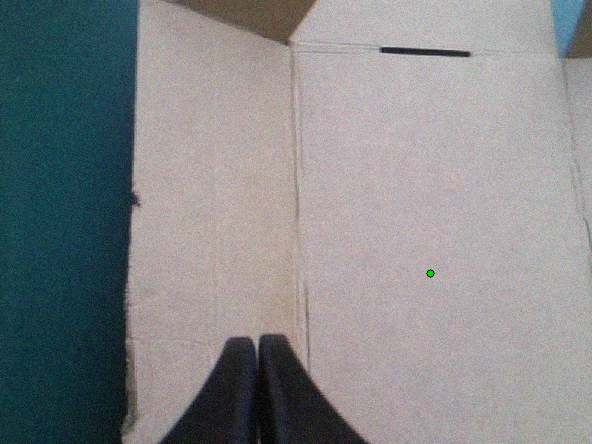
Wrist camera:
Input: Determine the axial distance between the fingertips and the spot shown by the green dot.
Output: The remaining forward travel before the fingers are even with the spot shown by the green dot is 17.9 cm.
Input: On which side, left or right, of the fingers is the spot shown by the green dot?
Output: The lateral correction needed for the spot shown by the green dot is to the right.
